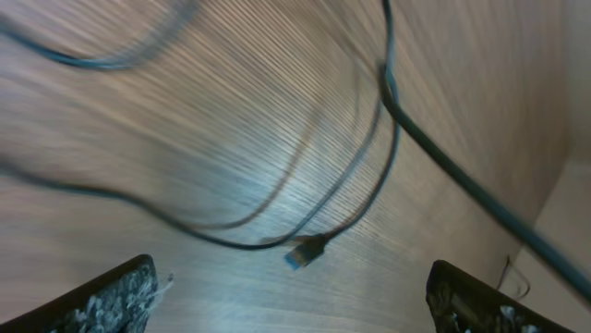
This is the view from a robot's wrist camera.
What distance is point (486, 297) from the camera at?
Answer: 69 millimetres
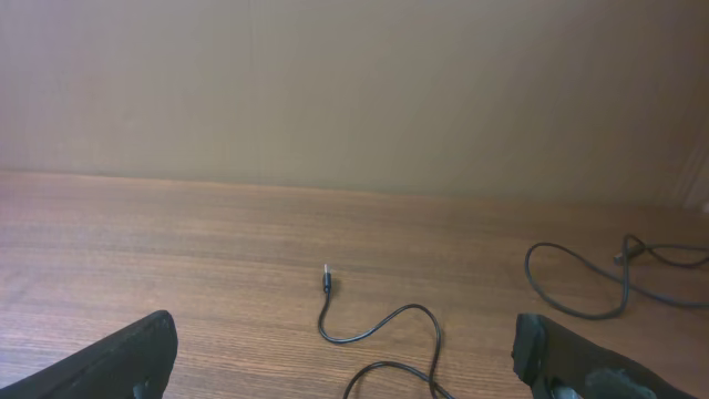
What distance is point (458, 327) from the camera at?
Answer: 351 millimetres
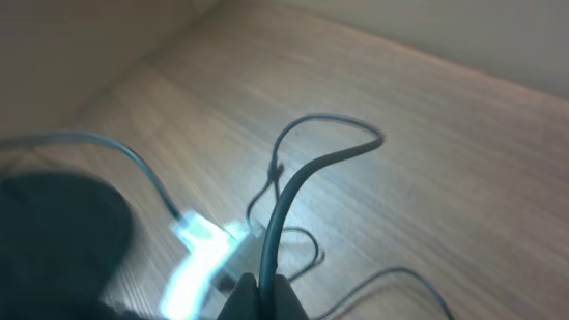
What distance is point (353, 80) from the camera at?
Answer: 506 millimetres
